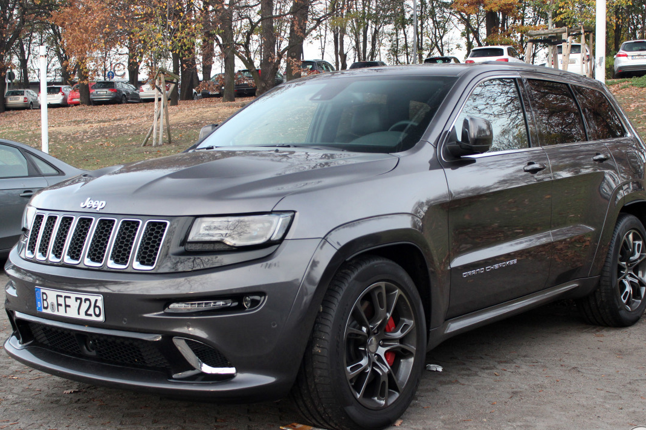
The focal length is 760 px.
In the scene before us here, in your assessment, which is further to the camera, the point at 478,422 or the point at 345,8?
the point at 345,8

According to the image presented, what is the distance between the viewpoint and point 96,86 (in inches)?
1871

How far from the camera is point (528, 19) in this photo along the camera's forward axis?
51.4 meters

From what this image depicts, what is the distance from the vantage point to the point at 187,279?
3138 millimetres

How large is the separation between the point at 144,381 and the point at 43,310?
638 mm

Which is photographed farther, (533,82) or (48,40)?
(48,40)

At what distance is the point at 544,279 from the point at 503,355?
0.59 meters

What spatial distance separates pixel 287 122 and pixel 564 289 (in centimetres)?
209

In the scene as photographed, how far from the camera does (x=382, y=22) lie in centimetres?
5759

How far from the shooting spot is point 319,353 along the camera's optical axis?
10.8 ft

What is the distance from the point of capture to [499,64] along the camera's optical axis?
483 centimetres

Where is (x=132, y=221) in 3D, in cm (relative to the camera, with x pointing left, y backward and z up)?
(83, -331, -3)

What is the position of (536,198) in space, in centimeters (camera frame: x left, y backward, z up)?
(-128, -457, 10)

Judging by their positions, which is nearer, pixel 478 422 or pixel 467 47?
pixel 478 422

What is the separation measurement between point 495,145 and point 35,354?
273 cm

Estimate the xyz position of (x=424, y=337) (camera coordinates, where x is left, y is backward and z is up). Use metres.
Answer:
(-0.51, -3.86, -0.62)

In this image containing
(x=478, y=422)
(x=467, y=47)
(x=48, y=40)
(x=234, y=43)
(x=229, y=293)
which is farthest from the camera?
(x=48, y=40)

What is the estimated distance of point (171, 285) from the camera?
3.14 meters

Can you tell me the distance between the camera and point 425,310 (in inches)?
157

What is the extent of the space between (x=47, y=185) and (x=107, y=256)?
17.0 feet

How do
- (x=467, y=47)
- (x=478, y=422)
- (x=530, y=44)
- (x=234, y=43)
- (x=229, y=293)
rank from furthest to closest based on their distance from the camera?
1. (x=467, y=47)
2. (x=234, y=43)
3. (x=530, y=44)
4. (x=478, y=422)
5. (x=229, y=293)

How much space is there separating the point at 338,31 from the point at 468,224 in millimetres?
50556

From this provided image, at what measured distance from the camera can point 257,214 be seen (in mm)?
3210
